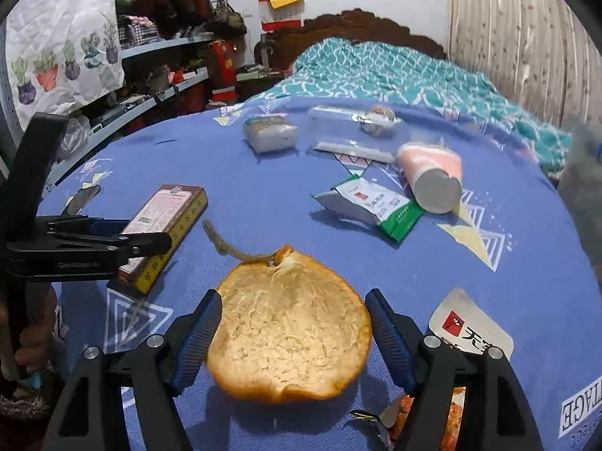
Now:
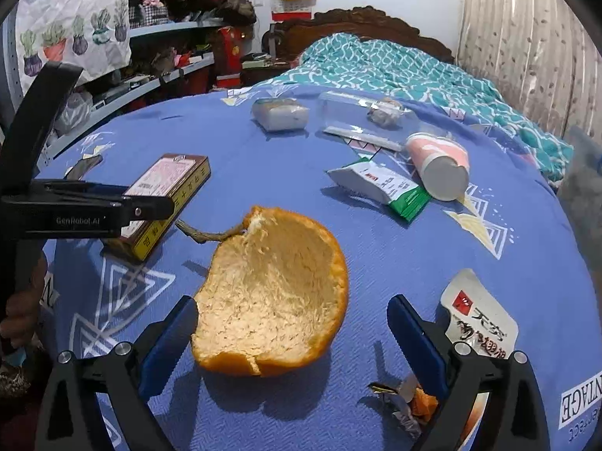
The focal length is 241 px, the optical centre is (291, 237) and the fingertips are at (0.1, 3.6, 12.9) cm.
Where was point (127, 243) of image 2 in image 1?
[128, 279]
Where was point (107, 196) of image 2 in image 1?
[105, 237]
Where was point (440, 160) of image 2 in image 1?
[430, 172]
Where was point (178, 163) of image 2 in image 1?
[175, 195]
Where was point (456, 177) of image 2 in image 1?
[448, 189]
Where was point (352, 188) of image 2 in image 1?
[340, 211]
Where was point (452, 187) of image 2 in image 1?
[444, 199]
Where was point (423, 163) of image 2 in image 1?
[414, 176]
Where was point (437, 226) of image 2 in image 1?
[430, 242]
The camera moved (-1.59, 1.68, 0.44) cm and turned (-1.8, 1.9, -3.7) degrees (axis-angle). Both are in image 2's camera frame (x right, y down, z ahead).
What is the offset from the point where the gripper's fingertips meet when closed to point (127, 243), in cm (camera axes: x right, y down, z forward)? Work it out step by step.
In image 1: (128, 279)
Lens distortion: too large to triangulate
Estimated depth: about 15.0 cm
Right of the camera: about -12.4 cm
Down from the camera: about 0.5 cm
Offset = (right, down, depth) - fingertips = (-12.4, 0.5, 15.0) - (0.1, 3.6, 12.9) = (-12.5, -3.1, 2.1) cm
Between the fingers? no
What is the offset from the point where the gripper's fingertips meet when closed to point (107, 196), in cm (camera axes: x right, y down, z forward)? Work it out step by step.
In image 1: (105, 237)
Lens distortion: too large to triangulate
Estimated depth: about 12.2 cm
Right of the camera: about -12.1 cm
Down from the camera: about -2.7 cm
Offset = (right, down, depth) - fingertips = (-12.1, -2.7, 12.2) - (0.1, 3.6, 12.9) = (-12.2, -6.3, -0.7) cm
Between the fingers? no
